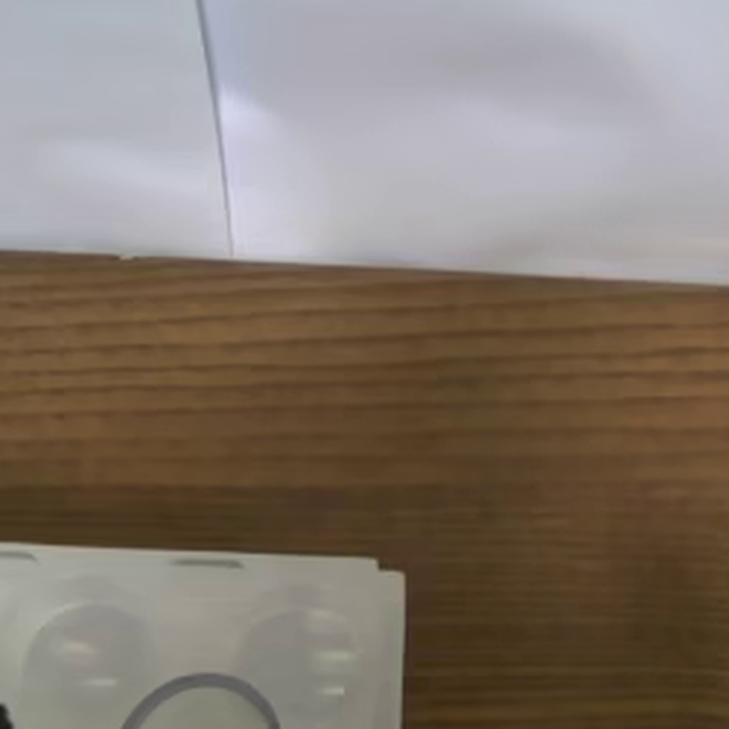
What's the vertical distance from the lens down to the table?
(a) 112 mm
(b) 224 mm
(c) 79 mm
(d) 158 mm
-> b
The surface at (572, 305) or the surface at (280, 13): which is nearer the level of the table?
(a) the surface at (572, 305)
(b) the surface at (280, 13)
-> a
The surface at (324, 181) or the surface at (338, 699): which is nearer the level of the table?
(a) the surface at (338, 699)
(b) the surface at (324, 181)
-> b
